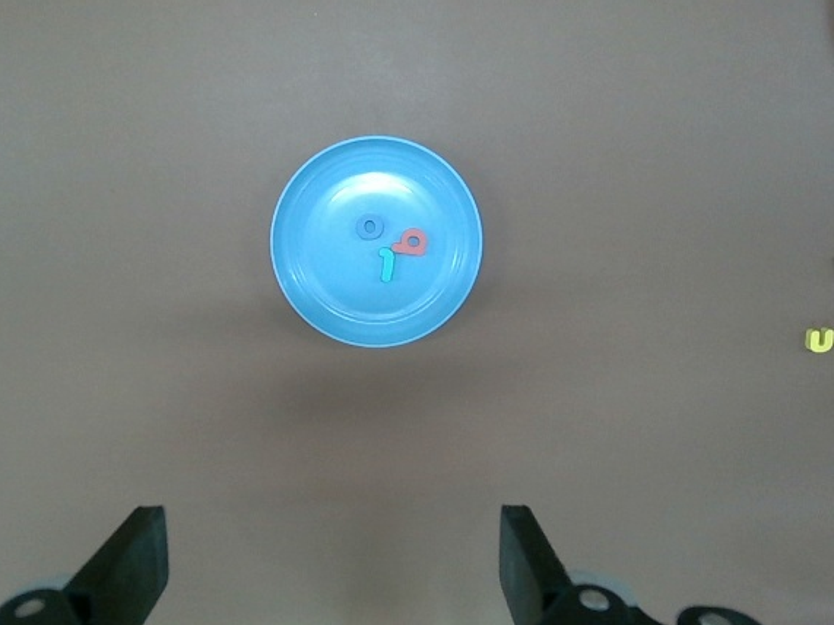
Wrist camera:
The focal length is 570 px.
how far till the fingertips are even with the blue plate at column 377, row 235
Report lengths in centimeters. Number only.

38.9

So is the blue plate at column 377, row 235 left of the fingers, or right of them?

right

